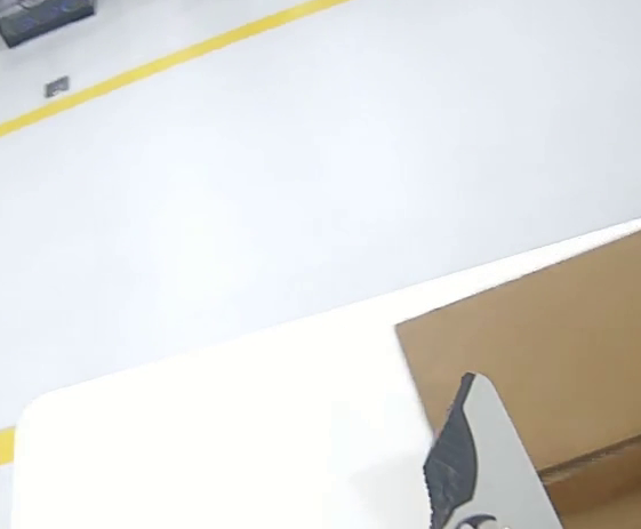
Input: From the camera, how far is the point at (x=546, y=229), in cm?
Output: 148.1
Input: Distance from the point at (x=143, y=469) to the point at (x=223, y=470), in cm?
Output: 9.1
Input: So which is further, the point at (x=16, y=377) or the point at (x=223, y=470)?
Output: point at (x=16, y=377)
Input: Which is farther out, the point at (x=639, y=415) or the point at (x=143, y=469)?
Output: point at (x=143, y=469)
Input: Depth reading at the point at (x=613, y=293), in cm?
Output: 37.5
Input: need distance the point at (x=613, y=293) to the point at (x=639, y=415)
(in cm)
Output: 8.0
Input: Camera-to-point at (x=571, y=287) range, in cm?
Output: 37.1
